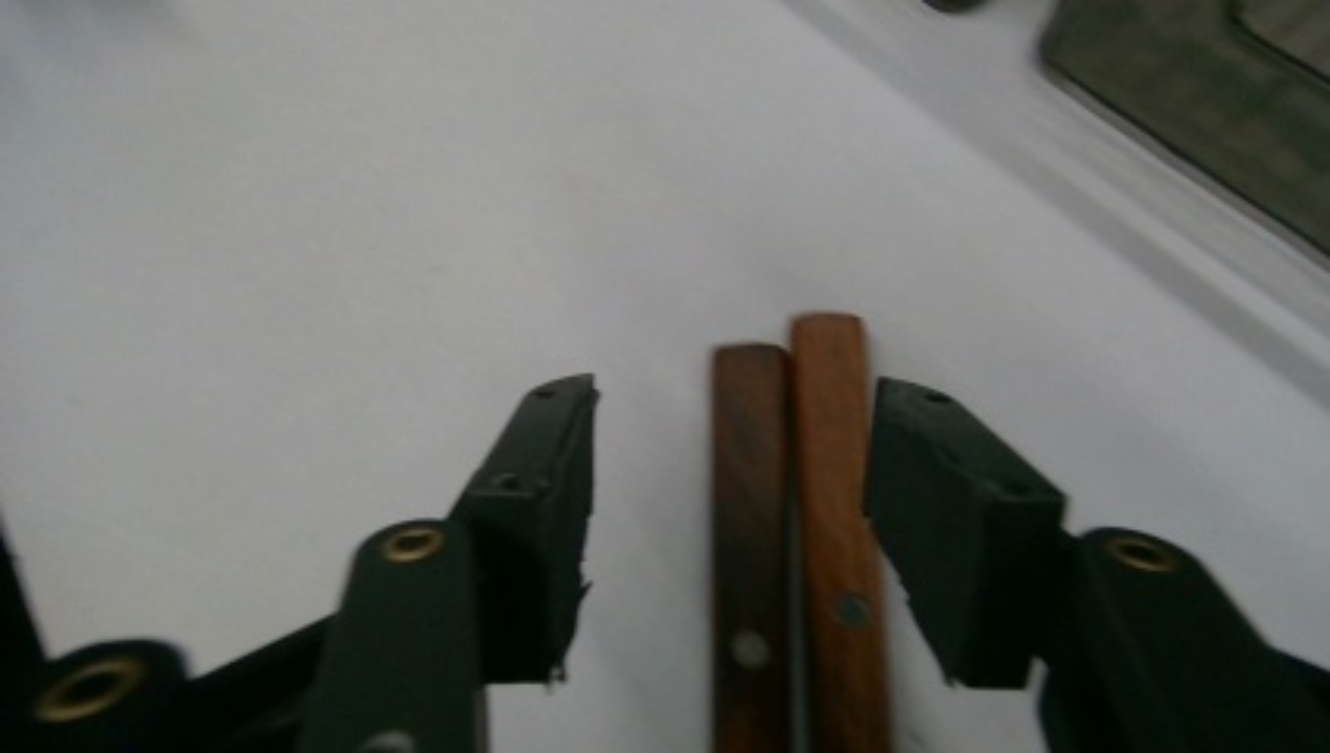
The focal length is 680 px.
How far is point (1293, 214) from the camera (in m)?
0.150
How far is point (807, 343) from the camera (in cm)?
14.2
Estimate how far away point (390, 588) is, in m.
0.062
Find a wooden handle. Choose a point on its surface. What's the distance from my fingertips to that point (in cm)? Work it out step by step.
Where the fingertips would meet: at (718, 416), depth: about 11.2 cm
Wooden handle: at (751, 400), depth: about 13.7 cm
Ahead = object depth - fingertip depth = 13.7 - 11.2 = 2.5 cm
Right of the fingertips: about 0.9 cm
Down from the fingertips: about -0.2 cm
Straight-line distance = sqrt(ahead^2 + right^2 + down^2) = sqrt(2.5^2 + 0.9^2 + (-0.2)^2) = 2.7 cm
